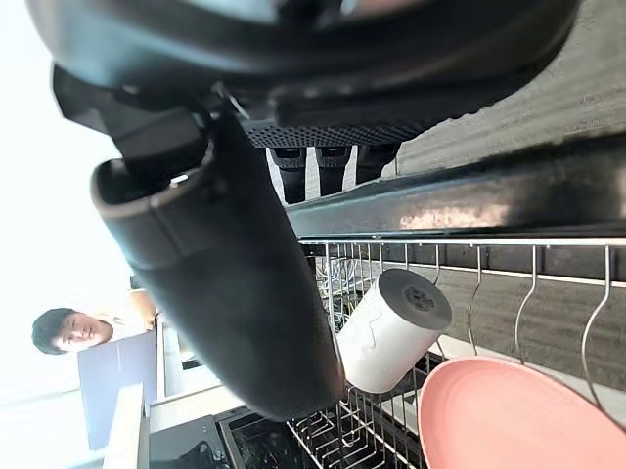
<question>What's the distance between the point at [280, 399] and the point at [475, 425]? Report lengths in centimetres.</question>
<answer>32.7 cm.</answer>
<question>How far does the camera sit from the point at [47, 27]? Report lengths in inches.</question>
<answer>1.6 in.</answer>
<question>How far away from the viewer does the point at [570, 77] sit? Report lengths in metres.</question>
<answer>0.582 m.</answer>
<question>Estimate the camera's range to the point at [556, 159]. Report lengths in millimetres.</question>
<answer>65 mm.</answer>
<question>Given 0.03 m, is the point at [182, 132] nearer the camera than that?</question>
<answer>No.</answer>
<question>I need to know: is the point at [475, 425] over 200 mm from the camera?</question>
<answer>Yes.</answer>
